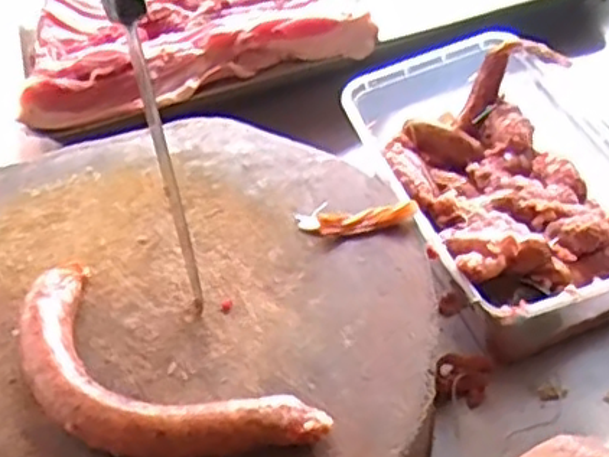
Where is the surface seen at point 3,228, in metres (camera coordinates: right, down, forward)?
(-0.202, 0.000, 0.560)

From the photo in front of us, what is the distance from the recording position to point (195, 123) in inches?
24.85

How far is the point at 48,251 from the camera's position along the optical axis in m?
0.546

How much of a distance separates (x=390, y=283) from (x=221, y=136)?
0.639 ft

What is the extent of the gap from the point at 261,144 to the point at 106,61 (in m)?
0.175

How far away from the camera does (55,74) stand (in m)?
0.684

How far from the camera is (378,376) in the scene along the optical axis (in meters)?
0.457

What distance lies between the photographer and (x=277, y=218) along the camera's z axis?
1.793 feet

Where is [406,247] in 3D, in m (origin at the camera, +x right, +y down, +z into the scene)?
(0.065, 0.012, 0.515)

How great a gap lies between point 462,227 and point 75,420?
29.7 centimetres

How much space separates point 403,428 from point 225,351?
11.5cm

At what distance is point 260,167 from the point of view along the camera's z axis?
1.909ft

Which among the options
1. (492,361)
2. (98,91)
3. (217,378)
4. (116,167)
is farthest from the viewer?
(98,91)

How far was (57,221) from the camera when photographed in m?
0.565

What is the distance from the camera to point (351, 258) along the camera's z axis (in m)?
0.516

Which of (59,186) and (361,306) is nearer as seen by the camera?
(361,306)

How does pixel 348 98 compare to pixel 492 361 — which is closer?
pixel 492 361

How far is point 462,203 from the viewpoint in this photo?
59.0 cm

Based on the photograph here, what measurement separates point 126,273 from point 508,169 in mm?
303

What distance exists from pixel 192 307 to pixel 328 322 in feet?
0.279

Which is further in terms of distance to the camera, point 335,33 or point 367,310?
point 335,33

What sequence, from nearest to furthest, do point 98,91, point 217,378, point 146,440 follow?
point 146,440
point 217,378
point 98,91

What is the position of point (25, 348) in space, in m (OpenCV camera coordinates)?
(-0.158, 0.068, 0.469)
